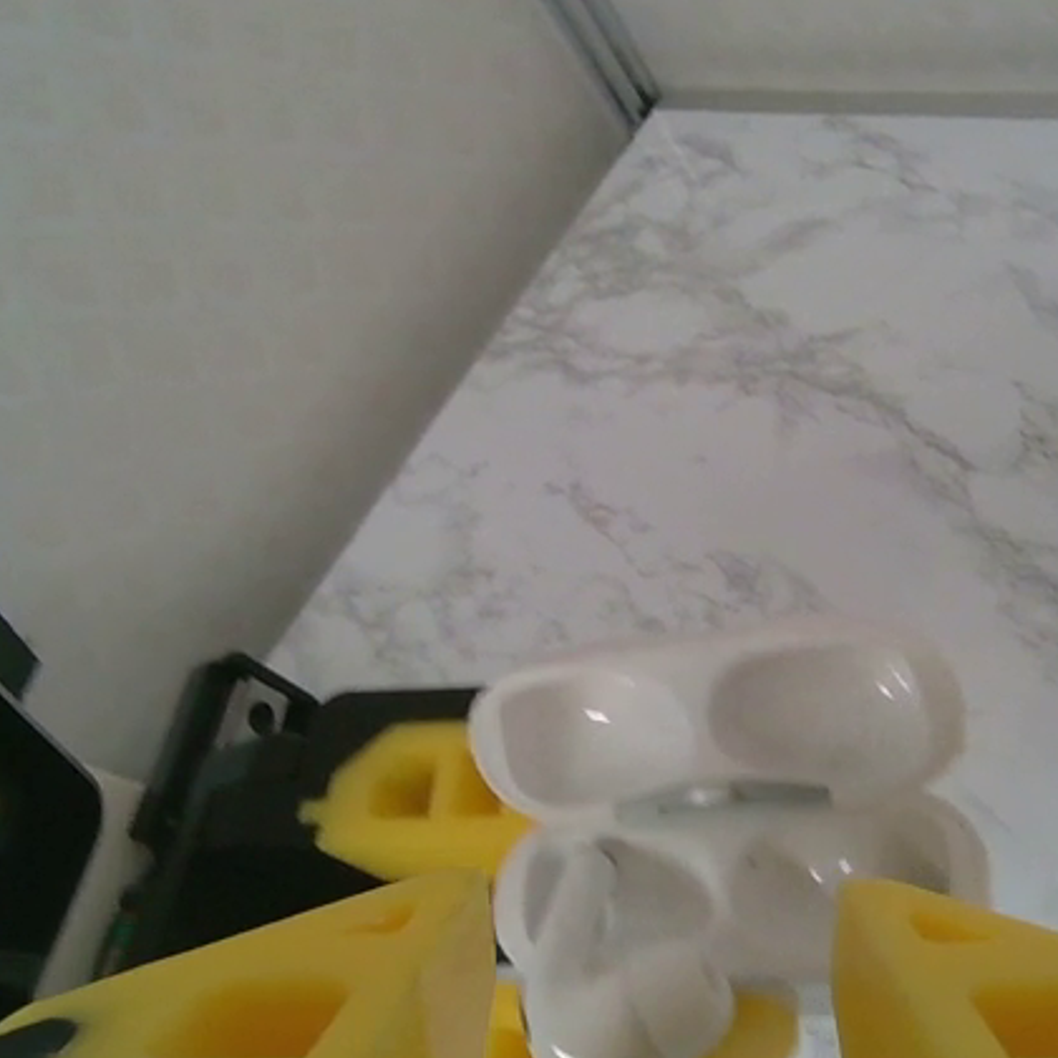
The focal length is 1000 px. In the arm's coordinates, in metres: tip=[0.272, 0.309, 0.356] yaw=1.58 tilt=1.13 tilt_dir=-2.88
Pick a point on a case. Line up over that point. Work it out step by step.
Case: at (719, 794)
Going straight down, the gripper lands at: (798, 986)
Gap right in the image ~ -0.004 m
Gap up in the image ~ 0.020 m
Image right, in the arm's axes = (cos(yaw), sin(yaw)) = (cos(1.58), sin(1.58)) = (-0.009, 1.000)
Image up, in the arm's axes = (-sin(yaw), cos(yaw)) = (-1.000, -0.009)
Move = gap right * image right + gap up * image up = -0.004 * (-0.009, 1.000) + 0.020 * (-1.000, -0.009) = (-0.020, -0.004) m
Target = tip + move = (0.272, 0.309) + (-0.020, -0.004) = (0.252, 0.305) m
Length of the move = sqrt((-0.020)**2 + (-0.004)**2) = 0.02040 m
Lined up already (within 0.02 m)? 0.02040 >= 0.02, so no
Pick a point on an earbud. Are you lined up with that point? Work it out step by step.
Earbud: at (633, 1008)
Going straight down, the gripper lands at: (798, 986)
Gap right in the image ~ -0.017 m
Gap up in the image ~ -0.004 m
Image right, in the arm's axes = (cos(yaw), sin(yaw)) = (cos(1.58), sin(1.58)) = (-0.009, 1.000)
Image up, in the arm's axes = (-sin(yaw), cos(yaw)) = (-1.000, -0.009)
Move = gap right * image right + gap up * image up = -0.017 * (-0.009, 1.000) + (-0.004) * (-1.000, -0.009) = (0.004, -0.017) m
Target = tip + move = (0.272, 0.309) + (0.004, -0.017) = (0.276, 0.292) m
Length of the move = sqrt(0.004**2 + (-0.017)**2) = 0.017 m
Lined up (within 0.02 m)? 0.017 < 0.02, so yes
